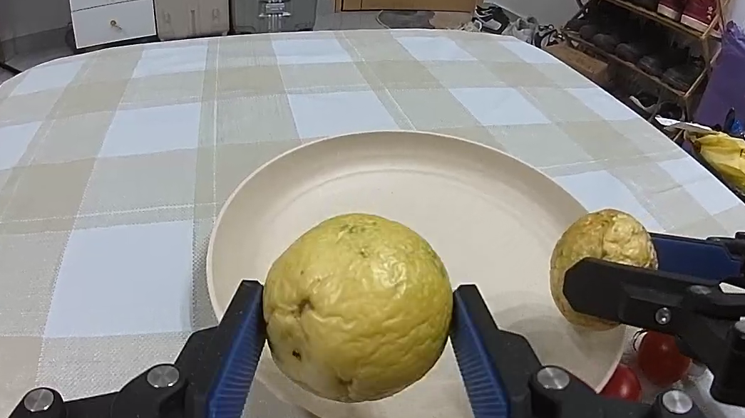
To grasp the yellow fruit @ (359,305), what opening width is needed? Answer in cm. Just about 4.8 centimeters.
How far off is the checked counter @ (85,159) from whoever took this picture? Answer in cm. Depth: 30.9 centimeters.
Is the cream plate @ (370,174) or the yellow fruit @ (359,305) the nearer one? I'd say the yellow fruit.
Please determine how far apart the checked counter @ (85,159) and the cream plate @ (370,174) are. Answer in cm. Roughly 23.2 centimeters.
